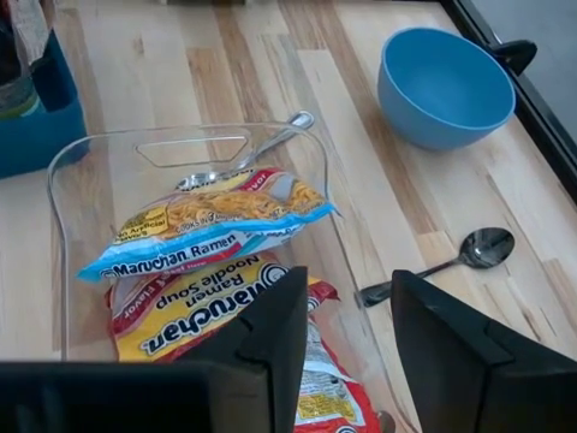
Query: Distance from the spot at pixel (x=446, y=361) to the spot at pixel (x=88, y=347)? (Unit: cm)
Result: 28.3
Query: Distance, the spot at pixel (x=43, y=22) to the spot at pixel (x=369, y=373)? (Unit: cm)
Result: 34.6
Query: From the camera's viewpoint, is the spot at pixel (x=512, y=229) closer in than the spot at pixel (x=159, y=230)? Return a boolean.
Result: false
